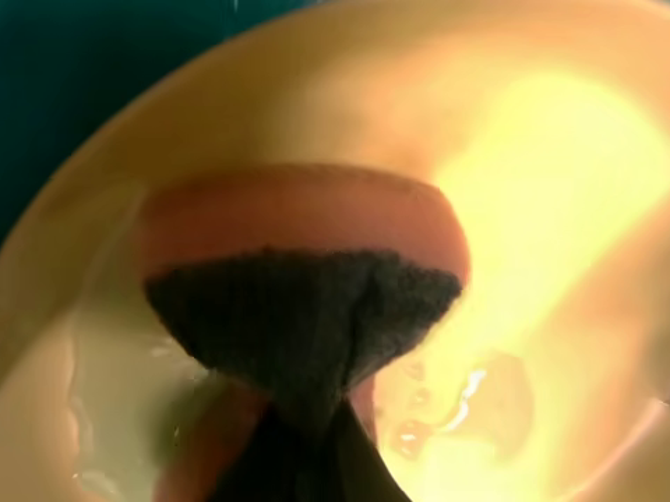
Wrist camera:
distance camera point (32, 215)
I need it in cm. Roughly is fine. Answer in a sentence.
Relative to the camera, point (32, 215) sits at a depth of 8 cm.
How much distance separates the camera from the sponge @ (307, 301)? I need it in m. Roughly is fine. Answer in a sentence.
The z-distance from the camera to the sponge @ (307, 301) is 0.08 m.
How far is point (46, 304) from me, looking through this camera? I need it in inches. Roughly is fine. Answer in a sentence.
Looking through the camera, point (46, 304) is about 4 in away.
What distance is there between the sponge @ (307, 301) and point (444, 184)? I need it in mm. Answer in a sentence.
Measured point to point, the sponge @ (307, 301) and point (444, 184) are 41 mm apart.
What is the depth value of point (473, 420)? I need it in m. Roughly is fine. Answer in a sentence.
From the viewpoint of this photo, point (473, 420) is 0.13 m away.
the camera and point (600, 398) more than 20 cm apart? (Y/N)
N
